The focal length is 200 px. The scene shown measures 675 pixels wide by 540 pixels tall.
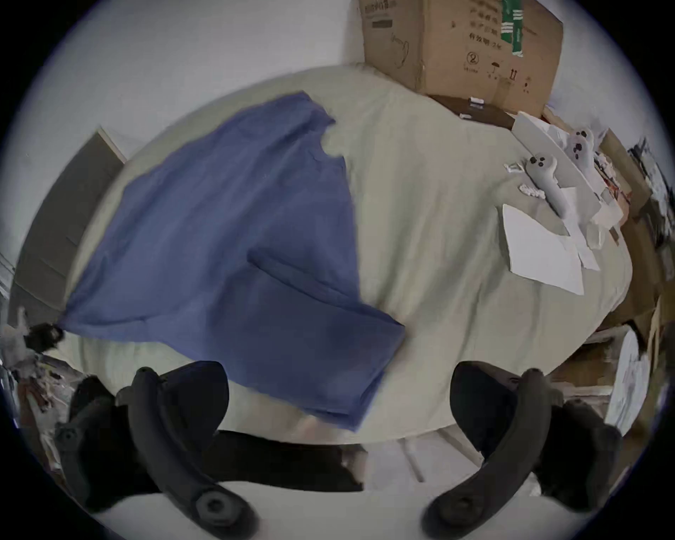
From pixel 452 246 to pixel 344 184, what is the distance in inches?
5.21

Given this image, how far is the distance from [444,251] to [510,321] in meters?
0.09

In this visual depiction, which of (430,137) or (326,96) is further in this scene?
(326,96)

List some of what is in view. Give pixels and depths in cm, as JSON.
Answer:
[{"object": "sleeve", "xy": [328, 350], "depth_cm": 14.2}]

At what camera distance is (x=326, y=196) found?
8.21 inches

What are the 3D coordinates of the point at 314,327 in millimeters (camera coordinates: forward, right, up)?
(151, -18, -45)

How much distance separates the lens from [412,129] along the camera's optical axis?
0.858ft

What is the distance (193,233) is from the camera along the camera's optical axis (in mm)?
199

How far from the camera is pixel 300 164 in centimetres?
23.7

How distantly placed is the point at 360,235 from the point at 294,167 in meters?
0.14

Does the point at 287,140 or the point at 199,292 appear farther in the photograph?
the point at 287,140

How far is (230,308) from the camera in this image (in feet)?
0.54

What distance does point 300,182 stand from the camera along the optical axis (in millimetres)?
222

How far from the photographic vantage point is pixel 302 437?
0.12m

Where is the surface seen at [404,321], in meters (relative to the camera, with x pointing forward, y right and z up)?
(0.146, 0.052, -0.040)

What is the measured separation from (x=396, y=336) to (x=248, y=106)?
0.65 m

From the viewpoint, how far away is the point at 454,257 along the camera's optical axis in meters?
0.16

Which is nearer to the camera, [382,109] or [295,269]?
[295,269]
